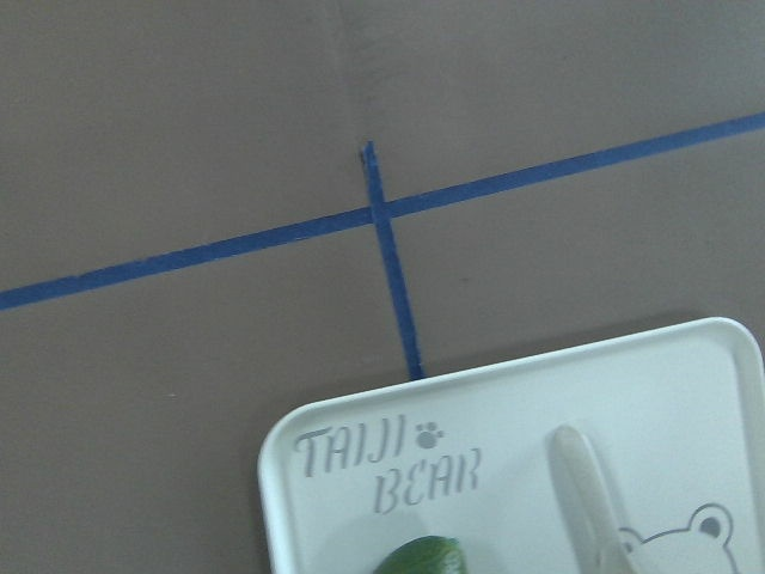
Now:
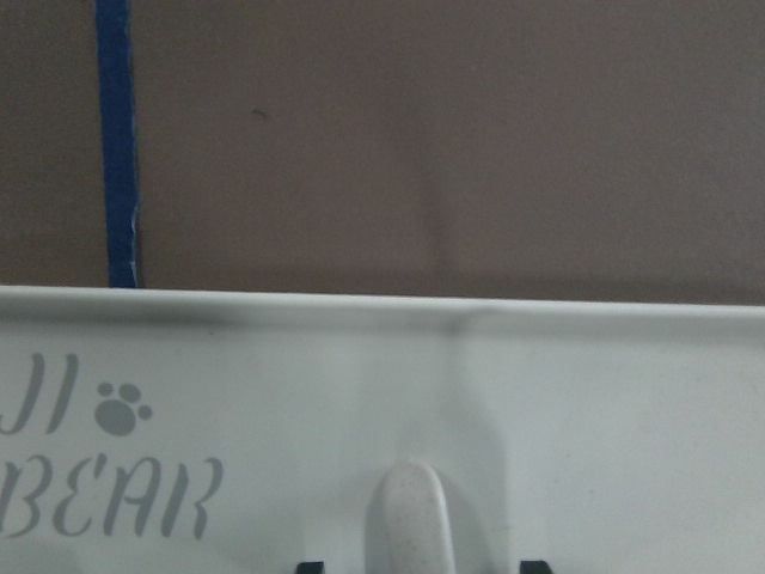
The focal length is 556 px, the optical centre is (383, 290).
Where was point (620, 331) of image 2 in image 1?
[641, 346]
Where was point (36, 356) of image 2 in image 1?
[384, 420]
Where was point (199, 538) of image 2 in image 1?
[475, 489]
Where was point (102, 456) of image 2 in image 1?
[423, 460]
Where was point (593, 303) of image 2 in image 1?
[629, 336]
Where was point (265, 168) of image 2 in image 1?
[472, 305]
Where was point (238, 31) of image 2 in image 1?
[448, 244]
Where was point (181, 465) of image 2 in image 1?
[460, 455]
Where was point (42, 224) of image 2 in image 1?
[372, 354]
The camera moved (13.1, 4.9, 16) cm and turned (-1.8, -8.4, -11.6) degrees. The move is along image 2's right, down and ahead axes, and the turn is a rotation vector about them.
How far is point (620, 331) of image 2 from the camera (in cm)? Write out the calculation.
In image 1: (641, 346)
Lens distortion: small
Without the rotation = (641, 346) rotated by (1.8, 8.4, 11.6) degrees = (729, 396)
Shift in x = 729 - 620 = 109 px
Pixels from centre = 729 - 383 = 346 px
Depth = (focal length * move right - pixels from centre * move ahead) / shift = (556 * 13.1 - 346 * 16) / 109 = (7283.6 - 5536) / 109 = 1747.6 / 109 = 16.0 cm
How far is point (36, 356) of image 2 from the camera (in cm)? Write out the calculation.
In image 1: (384, 420)
Lens distortion: small
Without the rotation = (384, 420) rotated by (1.8, 8.4, 11.6) degrees = (441, 408)
Shift in x = 441 - 36 = 405 px
Pixels from centre = 441 - 383 = 58 px
Depth = (focal length * move right - pixels from centre * move ahead) / shift = (556 * 13.1 - 58 * 16) / 405 = (7283.6 - 928) / 405 = 6355.6 / 405 = 15.7 cm
